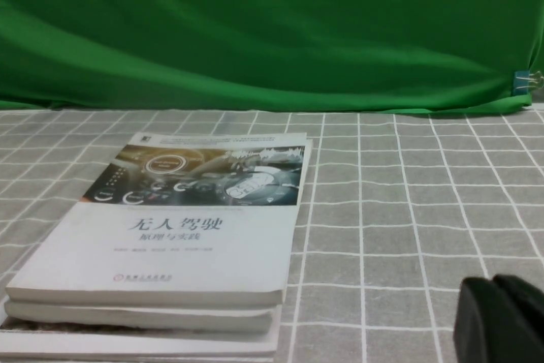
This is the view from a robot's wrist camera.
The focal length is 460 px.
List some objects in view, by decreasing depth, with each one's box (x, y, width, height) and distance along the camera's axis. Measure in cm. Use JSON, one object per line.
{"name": "white book", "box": [6, 133, 305, 174], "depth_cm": 38.7}
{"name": "white book", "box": [5, 300, 270, 32], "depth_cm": 30.9}

